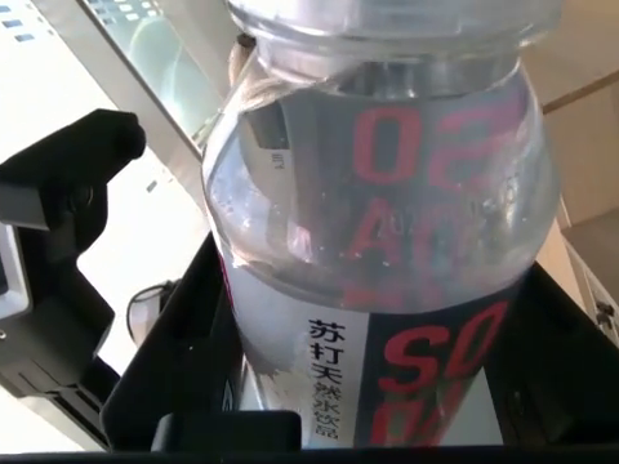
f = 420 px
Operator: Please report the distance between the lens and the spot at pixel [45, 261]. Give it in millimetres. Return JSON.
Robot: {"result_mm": 213}
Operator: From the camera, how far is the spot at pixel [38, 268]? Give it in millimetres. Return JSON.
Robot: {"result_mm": 211}
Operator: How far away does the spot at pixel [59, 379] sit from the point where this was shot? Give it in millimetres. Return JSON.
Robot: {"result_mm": 257}
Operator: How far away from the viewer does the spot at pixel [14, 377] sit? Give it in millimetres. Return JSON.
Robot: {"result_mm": 258}
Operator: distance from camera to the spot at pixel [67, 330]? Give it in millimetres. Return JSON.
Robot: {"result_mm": 242}
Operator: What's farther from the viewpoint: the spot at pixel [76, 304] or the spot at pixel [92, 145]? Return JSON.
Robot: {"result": "spot at pixel [76, 304]"}
